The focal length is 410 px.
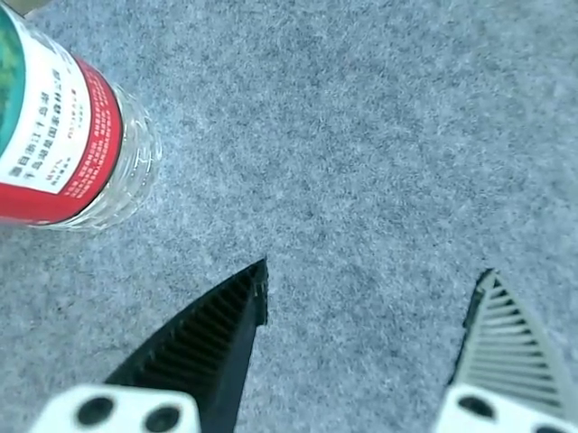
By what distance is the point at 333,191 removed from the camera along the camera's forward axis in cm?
16.2

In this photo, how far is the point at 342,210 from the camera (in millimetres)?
161

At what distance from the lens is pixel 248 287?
0.117 meters

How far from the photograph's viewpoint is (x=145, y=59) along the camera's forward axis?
17.9cm

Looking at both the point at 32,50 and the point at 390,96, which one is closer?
the point at 32,50

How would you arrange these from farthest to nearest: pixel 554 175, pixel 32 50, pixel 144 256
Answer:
1. pixel 144 256
2. pixel 554 175
3. pixel 32 50

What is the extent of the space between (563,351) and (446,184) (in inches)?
2.82

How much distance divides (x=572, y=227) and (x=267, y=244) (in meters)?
0.112

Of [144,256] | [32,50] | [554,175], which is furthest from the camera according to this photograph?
[144,256]

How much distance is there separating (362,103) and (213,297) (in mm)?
99

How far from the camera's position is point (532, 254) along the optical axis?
14.9 centimetres

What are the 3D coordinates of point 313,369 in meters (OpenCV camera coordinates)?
(0.010, 0.058, 0.157)

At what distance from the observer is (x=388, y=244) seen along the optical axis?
0.515 feet

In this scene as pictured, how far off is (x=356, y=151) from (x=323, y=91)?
0.093 ft

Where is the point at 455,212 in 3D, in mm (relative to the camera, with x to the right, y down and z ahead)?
(63, -2, 154)

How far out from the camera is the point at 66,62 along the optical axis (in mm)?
122

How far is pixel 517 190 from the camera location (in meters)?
0.152

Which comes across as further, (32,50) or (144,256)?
(144,256)

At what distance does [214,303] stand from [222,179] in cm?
7.3

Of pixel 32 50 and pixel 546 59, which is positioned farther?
pixel 546 59

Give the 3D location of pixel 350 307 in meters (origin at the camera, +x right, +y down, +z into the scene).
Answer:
(0.024, 0.034, 0.157)

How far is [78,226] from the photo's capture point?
0.151m

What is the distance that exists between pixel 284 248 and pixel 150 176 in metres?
0.062
